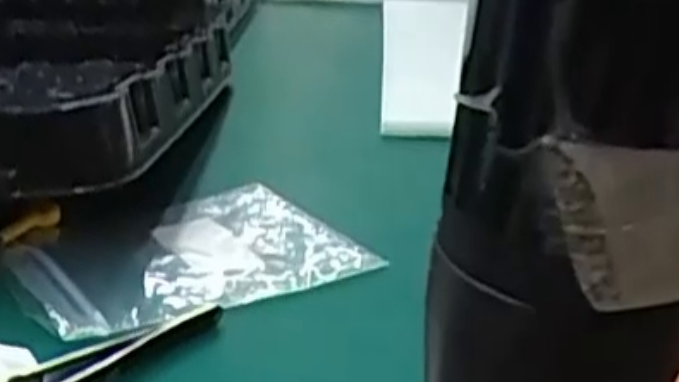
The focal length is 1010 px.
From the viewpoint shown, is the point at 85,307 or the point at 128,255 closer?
the point at 85,307

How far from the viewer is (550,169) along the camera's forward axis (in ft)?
0.34

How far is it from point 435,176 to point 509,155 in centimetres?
47.6

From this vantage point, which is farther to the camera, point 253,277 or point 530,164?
point 253,277

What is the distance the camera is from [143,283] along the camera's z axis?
0.37 metres

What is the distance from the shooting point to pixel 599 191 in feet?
0.34

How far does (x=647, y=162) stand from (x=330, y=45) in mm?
798

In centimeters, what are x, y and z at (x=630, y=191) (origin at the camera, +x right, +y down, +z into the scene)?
(2.9, 0.0, 10.3)

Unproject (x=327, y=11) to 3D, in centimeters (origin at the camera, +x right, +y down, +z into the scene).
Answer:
(-1.1, -16.4, 93.3)

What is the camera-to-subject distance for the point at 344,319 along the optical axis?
0.36 meters

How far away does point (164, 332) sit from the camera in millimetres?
325

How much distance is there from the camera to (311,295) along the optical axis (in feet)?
1.22

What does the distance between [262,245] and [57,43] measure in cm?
30.0

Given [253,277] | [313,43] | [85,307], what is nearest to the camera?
[85,307]

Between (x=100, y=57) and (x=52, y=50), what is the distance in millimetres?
40

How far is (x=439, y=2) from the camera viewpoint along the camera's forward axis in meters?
1.00

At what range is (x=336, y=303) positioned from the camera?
0.37 metres

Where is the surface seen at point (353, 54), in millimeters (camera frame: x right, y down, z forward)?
(12, -119, 890)

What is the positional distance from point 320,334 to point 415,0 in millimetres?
667

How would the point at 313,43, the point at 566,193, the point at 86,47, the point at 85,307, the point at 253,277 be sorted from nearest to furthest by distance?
the point at 566,193
the point at 85,307
the point at 253,277
the point at 86,47
the point at 313,43

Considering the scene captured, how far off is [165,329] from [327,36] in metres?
0.59

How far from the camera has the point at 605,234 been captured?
4.14 inches

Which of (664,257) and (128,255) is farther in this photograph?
(128,255)
